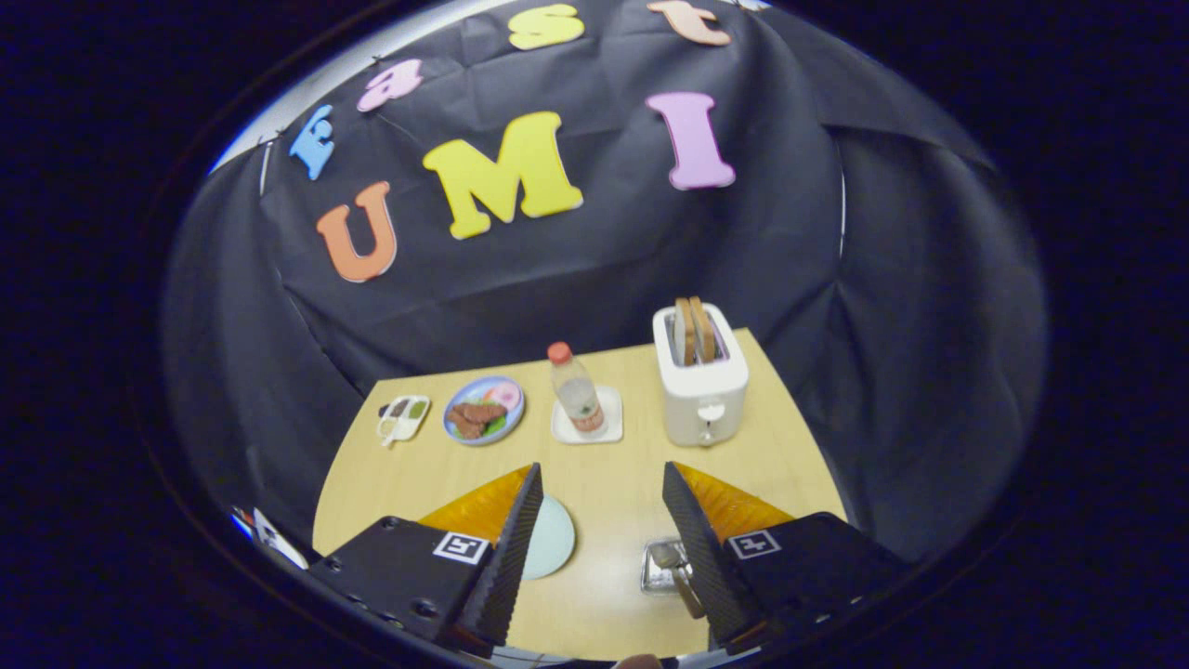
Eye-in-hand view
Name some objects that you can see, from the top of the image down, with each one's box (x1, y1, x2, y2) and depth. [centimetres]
1. yellow letter: [423, 112, 582, 240]; 53.2 cm
2. bread slice: [689, 296, 716, 363]; 42.2 cm
3. bread slice: [673, 298, 696, 366]; 43.4 cm
4. white toaster: [653, 304, 749, 446]; 37.6 cm
5. clear plastic bottle: [547, 342, 605, 435]; 42.3 cm
6. plate of food: [443, 376, 525, 446]; 58.8 cm
7. light blue plate: [443, 376, 526, 446]; 66.3 cm
8. white square tray: [551, 386, 623, 444]; 53.9 cm
9. light blue plate: [522, 494, 575, 580]; 33.8 cm

